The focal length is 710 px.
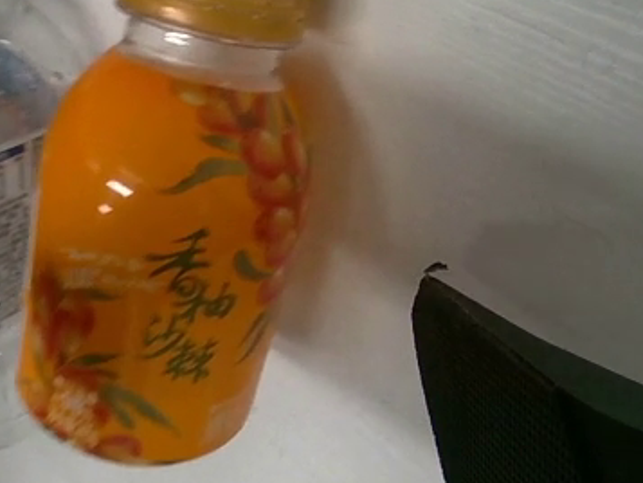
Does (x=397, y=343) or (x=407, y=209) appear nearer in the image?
(x=407, y=209)

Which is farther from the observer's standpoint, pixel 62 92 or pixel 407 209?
pixel 62 92

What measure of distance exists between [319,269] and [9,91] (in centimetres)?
9.9

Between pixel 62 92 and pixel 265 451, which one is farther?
pixel 265 451

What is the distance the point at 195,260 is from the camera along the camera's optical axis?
0.140 m

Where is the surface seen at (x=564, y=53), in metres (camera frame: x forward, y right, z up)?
(0.134, 0.044, 0.035)

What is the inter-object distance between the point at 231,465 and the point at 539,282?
0.153m

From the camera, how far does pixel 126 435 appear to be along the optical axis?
15.4 cm

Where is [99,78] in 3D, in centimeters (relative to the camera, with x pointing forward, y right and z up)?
(14.0, -4.6, 3.4)

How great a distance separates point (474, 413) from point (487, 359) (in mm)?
11

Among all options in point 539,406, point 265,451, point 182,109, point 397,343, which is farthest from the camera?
point 265,451

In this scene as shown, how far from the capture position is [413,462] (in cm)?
20.8

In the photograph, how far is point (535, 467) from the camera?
0.310 feet

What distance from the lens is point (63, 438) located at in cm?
15.7

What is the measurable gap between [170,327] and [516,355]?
0.071 meters

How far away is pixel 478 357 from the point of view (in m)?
0.114

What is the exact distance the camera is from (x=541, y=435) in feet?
0.303

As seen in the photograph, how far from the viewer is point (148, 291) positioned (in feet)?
0.461

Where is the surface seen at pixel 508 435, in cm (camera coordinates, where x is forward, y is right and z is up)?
(10.3, 2.6, -2.7)

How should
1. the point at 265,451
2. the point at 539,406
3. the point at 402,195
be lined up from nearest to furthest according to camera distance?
the point at 539,406 < the point at 402,195 < the point at 265,451

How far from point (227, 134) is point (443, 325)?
5.5cm

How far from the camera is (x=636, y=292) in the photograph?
148 mm

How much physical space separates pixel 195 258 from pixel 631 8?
9.0 centimetres
